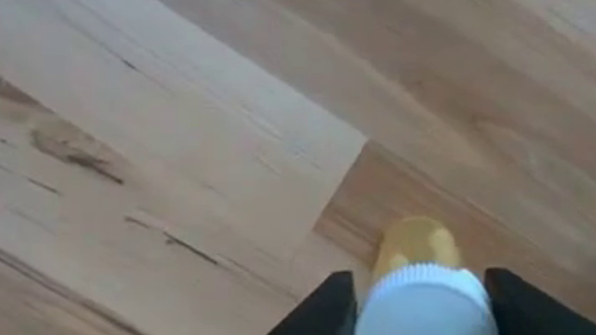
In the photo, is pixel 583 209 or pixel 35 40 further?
pixel 35 40

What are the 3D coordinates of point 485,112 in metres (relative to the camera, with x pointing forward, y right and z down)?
(0.142, 0.051, -0.015)

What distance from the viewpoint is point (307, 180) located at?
15.6 cm

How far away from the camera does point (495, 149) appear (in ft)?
0.468

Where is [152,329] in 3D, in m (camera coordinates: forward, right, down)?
(0.173, -0.045, 0.050)

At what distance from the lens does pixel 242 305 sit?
165 mm

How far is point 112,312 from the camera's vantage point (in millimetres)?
175

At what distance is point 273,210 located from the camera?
0.159 meters

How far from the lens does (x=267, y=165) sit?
0.518 ft

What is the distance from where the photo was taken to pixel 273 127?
156 mm

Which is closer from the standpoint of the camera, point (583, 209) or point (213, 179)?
point (583, 209)

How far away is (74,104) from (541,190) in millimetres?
137

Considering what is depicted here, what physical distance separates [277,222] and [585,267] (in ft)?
0.290

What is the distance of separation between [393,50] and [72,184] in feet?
0.340

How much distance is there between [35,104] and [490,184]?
0.135m

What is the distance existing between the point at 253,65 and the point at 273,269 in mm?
59

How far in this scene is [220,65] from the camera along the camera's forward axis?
0.517 ft

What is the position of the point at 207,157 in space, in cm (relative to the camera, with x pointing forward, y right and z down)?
(16.2, -2.6, -0.3)

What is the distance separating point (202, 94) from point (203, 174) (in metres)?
0.023

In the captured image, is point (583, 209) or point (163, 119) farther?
point (163, 119)

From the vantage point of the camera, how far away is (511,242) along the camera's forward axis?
0.473 ft
